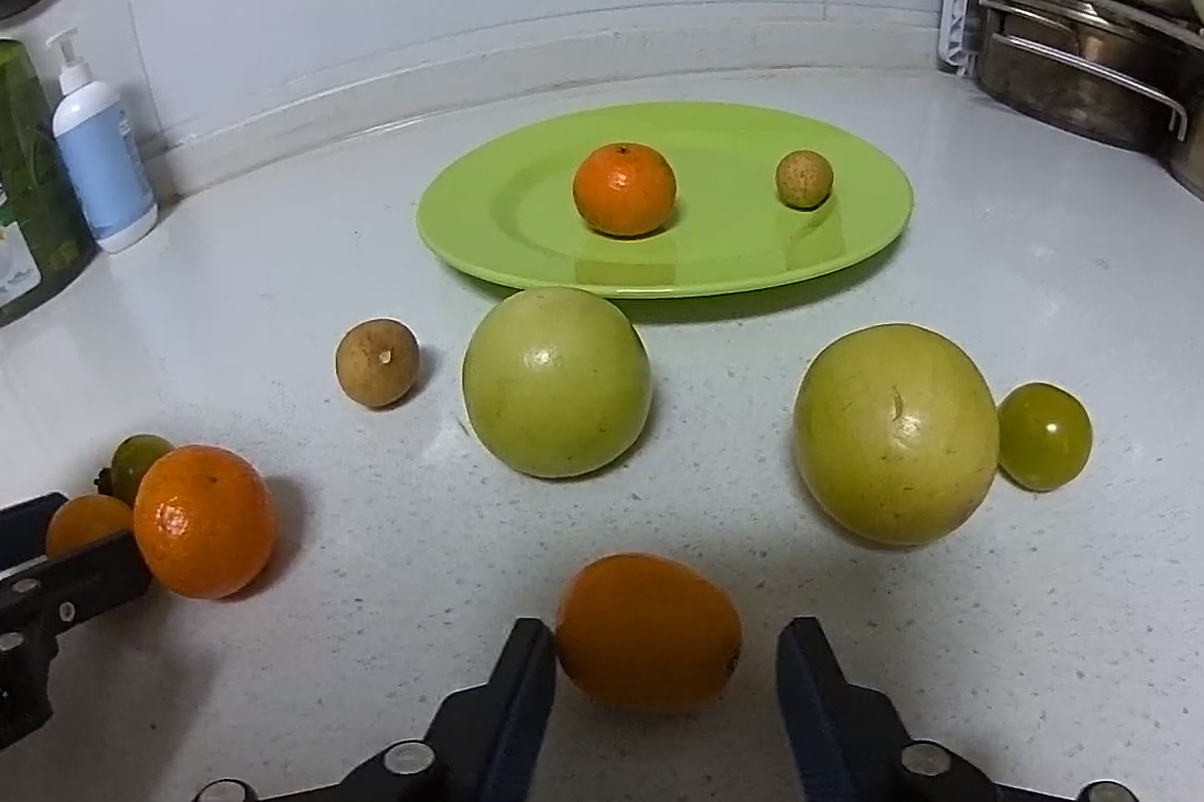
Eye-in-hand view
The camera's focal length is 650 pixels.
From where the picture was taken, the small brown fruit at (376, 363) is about 18.3 cm away.
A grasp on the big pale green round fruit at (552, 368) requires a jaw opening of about 4.7 cm.
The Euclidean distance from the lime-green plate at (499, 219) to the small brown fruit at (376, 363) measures 11.3 cm.
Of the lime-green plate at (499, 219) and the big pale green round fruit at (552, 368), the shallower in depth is the big pale green round fruit.
